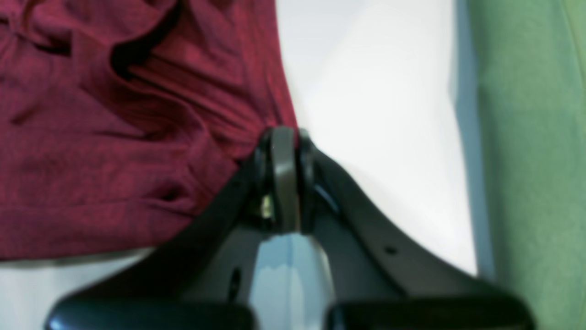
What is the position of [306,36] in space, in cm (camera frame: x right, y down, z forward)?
(0.7, -7.5, 14.6)

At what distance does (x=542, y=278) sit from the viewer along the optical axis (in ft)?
0.301

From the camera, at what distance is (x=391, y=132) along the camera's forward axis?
128mm

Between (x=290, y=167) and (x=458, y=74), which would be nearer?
(x=290, y=167)

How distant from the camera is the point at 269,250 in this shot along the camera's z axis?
0.120 metres

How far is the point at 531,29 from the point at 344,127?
9.9 cm

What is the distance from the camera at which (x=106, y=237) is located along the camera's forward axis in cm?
11.5

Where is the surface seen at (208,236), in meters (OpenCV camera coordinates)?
(-0.021, 0.018, 0.063)

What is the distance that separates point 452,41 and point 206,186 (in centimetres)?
14.8

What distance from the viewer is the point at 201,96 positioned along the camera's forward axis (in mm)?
127

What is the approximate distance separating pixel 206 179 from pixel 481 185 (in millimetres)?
128

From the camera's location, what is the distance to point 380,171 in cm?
12.4

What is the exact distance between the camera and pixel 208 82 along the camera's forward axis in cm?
12.8

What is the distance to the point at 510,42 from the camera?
0.118 meters

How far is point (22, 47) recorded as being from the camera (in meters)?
0.138

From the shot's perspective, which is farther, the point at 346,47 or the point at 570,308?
the point at 346,47

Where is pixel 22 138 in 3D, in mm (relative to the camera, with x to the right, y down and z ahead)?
(-141, -14, 128)

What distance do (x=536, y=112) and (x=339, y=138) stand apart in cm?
8.5

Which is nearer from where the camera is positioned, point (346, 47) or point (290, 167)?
point (290, 167)

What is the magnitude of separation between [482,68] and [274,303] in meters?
0.150

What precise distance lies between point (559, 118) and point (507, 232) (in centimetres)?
5.4
